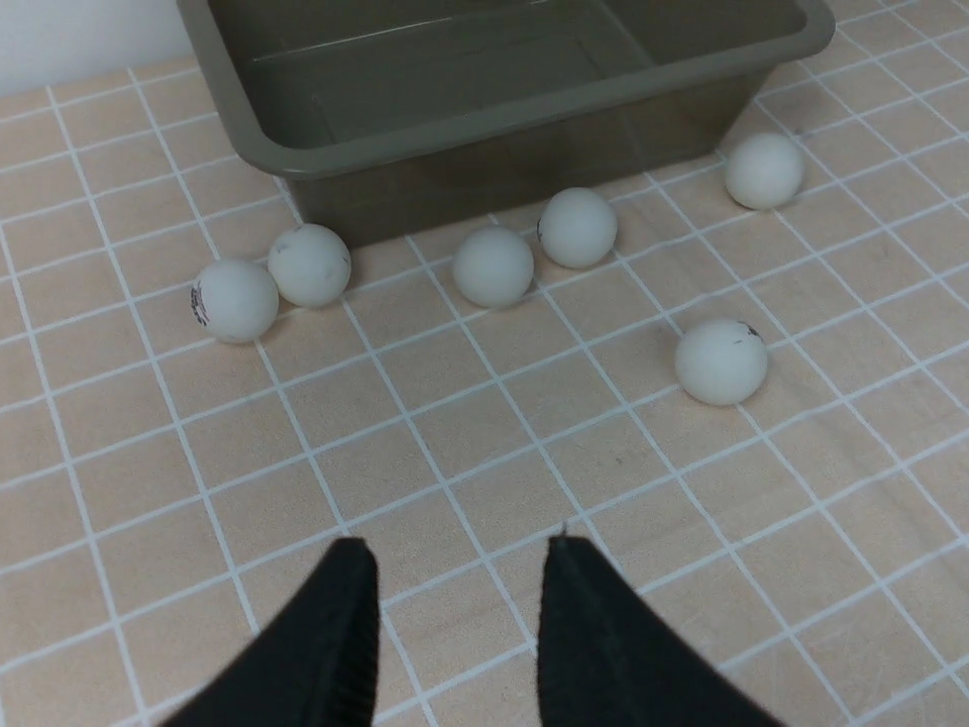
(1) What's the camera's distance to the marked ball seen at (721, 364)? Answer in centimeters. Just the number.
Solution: 40.1
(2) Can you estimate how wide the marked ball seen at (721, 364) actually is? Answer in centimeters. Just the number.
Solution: 3.9
